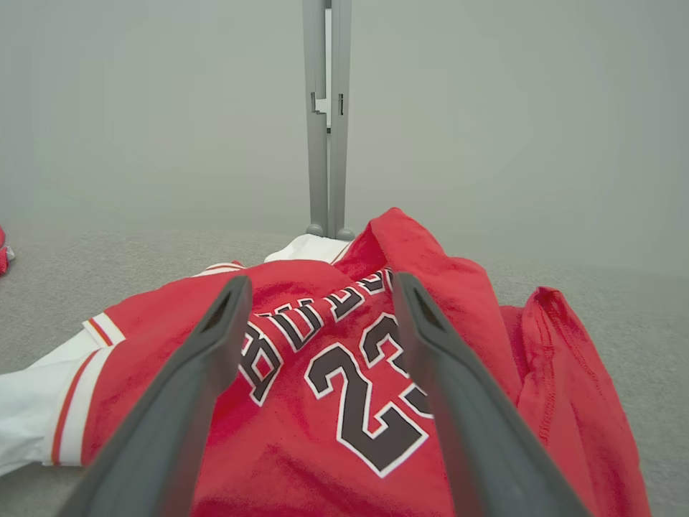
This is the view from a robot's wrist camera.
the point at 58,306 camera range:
293 millimetres
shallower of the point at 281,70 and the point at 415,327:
the point at 415,327
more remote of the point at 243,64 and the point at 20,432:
the point at 243,64
